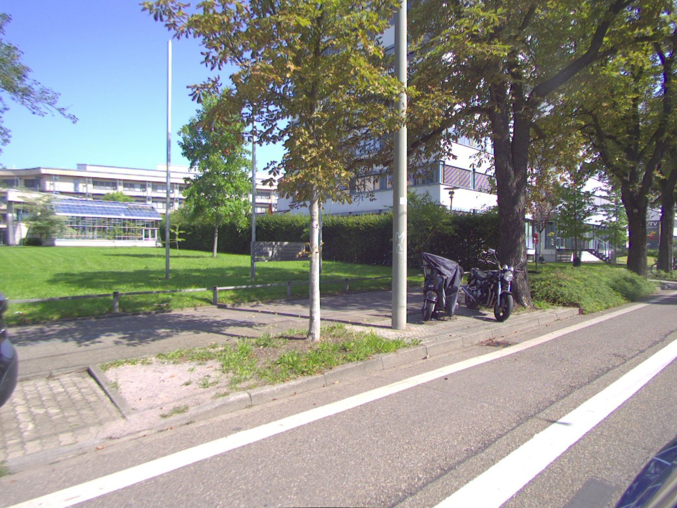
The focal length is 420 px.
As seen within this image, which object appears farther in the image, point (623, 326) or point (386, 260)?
point (386, 260)

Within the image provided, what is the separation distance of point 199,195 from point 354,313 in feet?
64.9

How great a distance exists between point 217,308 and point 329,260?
17995mm

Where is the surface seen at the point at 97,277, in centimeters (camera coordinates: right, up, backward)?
(-823, -75, -1412)

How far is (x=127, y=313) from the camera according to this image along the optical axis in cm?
817

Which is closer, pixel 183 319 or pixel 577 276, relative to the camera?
pixel 183 319

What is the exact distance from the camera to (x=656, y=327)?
322 inches

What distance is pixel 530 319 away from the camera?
28.5ft

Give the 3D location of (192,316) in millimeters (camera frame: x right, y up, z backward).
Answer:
(-2855, -1174, -8165)

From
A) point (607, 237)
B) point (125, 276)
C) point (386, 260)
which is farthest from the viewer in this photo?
point (607, 237)

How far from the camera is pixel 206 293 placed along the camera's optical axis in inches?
405

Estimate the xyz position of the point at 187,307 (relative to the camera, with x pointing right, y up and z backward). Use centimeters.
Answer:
(-326, -110, -898)

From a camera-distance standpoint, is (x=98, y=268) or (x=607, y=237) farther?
(x=607, y=237)

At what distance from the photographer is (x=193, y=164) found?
27.6 metres

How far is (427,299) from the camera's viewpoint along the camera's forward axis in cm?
839

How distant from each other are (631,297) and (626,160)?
22.7 ft

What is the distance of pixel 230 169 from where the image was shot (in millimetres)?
25497

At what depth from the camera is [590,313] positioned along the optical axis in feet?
33.5

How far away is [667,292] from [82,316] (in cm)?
1739

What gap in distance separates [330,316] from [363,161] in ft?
14.2

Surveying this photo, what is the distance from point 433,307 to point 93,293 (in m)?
7.73

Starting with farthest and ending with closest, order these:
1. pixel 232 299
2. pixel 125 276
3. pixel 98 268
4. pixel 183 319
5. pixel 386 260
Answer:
pixel 386 260 > pixel 98 268 > pixel 125 276 > pixel 232 299 > pixel 183 319

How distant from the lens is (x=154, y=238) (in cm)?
5798
